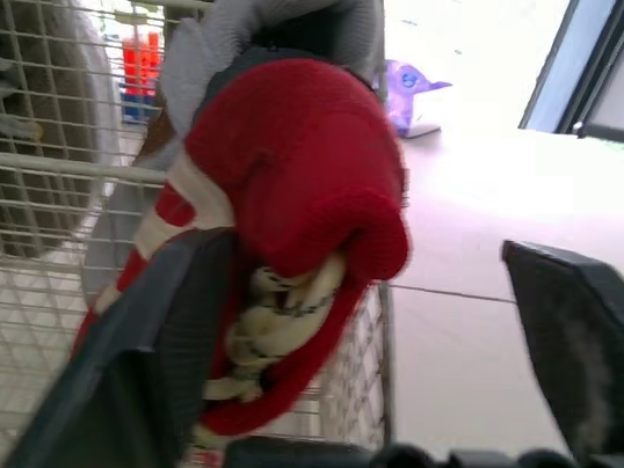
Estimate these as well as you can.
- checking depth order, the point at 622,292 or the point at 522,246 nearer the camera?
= point at 622,292
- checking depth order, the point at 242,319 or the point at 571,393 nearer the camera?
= point at 571,393
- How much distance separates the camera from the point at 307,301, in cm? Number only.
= 9.4
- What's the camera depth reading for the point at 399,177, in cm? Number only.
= 9.5
